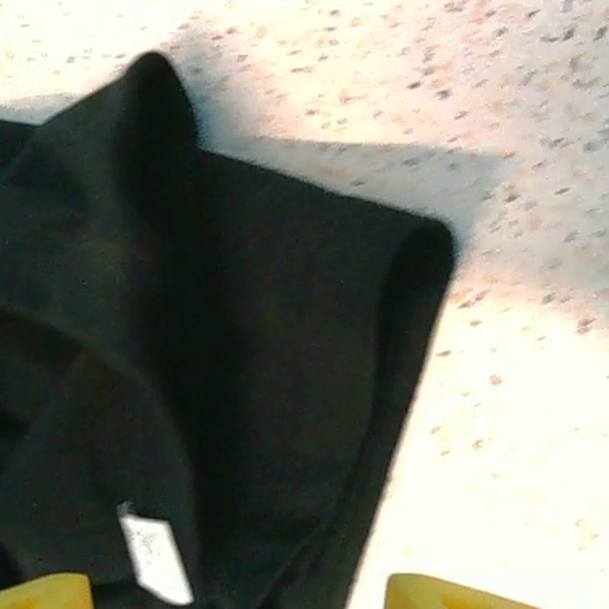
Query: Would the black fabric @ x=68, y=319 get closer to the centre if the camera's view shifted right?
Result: no
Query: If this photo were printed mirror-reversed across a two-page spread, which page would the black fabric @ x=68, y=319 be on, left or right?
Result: right
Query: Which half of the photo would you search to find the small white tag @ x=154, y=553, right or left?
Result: left
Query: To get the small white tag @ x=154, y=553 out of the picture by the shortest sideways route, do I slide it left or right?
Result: left
